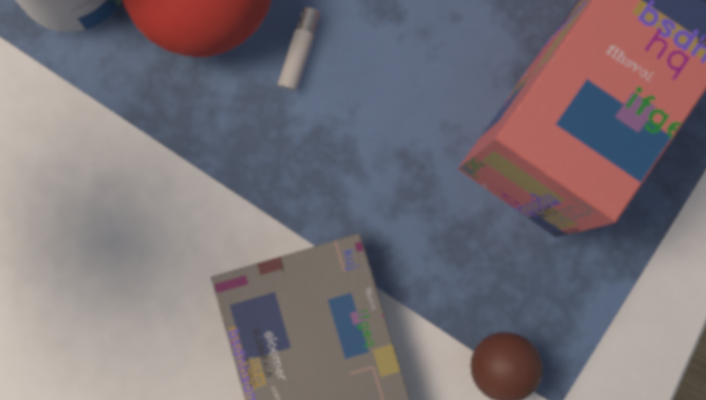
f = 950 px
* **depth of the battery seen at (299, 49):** 19 in
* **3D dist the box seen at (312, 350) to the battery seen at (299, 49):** 6 in
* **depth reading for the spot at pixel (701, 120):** 20 in
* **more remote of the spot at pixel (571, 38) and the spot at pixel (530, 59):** the spot at pixel (530, 59)
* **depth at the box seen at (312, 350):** 18 in
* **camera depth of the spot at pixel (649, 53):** 17 in
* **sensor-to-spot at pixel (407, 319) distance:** 19 in
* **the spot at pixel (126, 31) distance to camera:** 20 in
